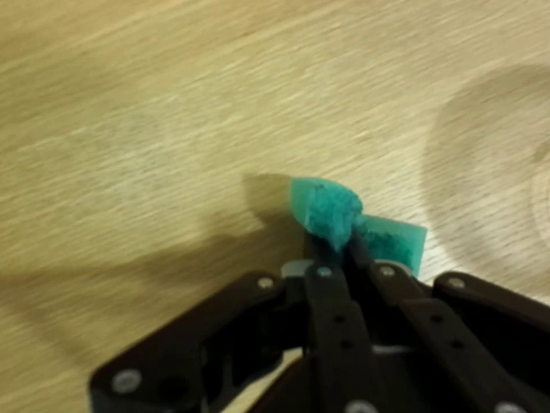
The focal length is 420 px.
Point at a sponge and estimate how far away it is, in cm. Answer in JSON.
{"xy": [325, 202], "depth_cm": 15.3}
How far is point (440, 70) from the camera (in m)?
0.182
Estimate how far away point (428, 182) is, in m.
0.183
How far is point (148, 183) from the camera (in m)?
0.175
